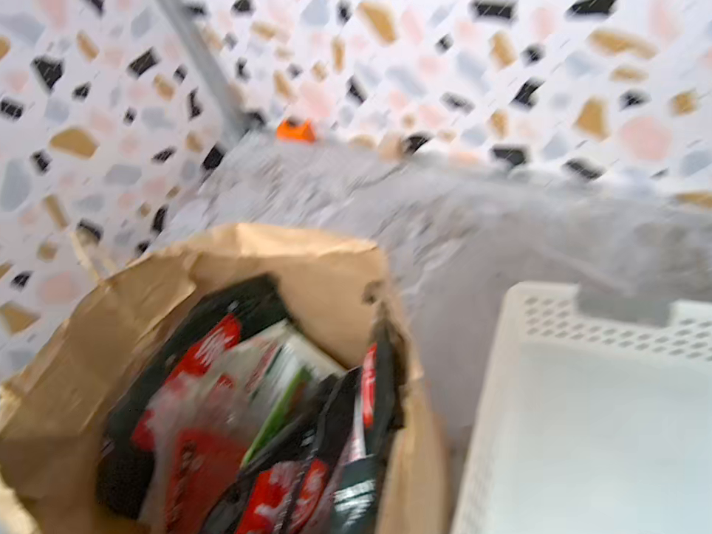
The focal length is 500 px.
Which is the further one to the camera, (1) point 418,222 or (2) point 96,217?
(2) point 96,217

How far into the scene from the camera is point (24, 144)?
2.331ft

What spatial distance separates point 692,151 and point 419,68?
13.55 inches

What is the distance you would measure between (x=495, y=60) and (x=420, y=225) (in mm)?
210

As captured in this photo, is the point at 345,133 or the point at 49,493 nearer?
the point at 49,493

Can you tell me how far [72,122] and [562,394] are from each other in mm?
738

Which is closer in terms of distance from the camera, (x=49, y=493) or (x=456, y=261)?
(x=49, y=493)

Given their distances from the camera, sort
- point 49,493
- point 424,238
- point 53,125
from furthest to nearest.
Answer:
point 53,125
point 424,238
point 49,493

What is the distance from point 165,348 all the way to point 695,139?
568 millimetres

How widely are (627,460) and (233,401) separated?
0.345 metres

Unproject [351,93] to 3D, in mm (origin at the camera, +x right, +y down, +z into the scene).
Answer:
(-4, -246, 770)

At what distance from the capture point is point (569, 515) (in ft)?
1.356

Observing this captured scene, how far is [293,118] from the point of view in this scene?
35.02 inches

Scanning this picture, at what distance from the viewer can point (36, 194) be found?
2.411 ft

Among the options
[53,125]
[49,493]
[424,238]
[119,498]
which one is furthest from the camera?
[53,125]

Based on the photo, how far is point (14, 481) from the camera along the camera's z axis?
0.278 m

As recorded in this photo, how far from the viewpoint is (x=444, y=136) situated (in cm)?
72.8

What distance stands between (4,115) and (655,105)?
0.798 meters

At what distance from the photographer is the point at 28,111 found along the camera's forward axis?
27.83 inches

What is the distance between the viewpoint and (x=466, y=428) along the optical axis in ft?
1.604

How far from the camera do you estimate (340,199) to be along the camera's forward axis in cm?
75.1

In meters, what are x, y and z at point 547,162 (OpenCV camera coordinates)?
(0.262, -0.132, 0.661)

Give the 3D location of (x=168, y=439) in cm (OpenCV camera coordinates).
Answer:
(-12.8, 11.2, 34.9)
